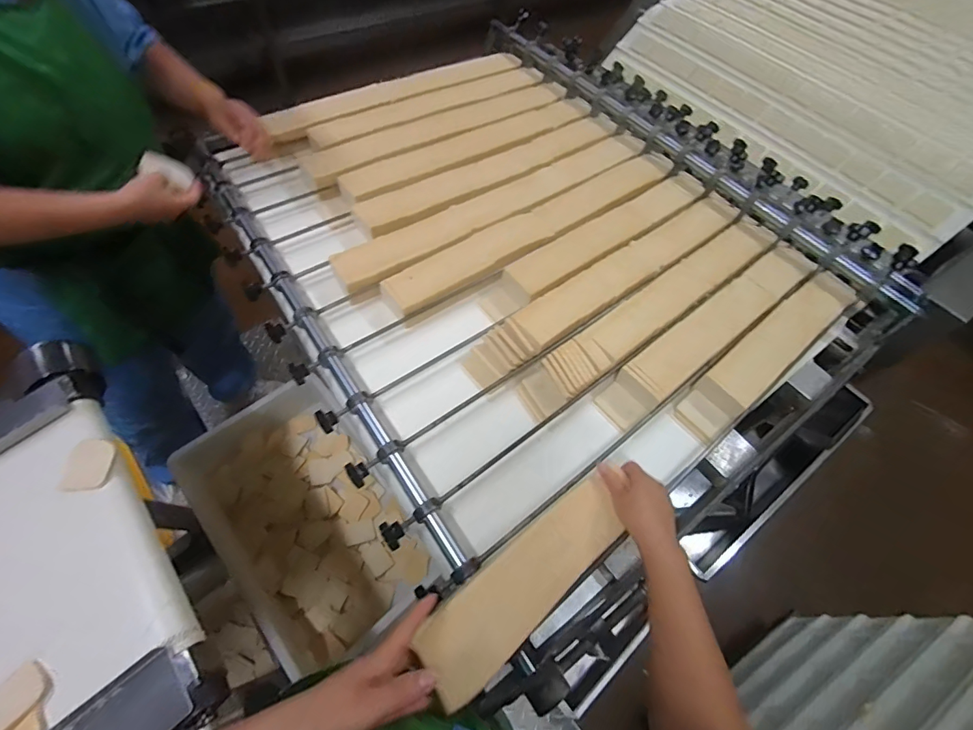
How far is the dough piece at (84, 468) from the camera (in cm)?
61.9
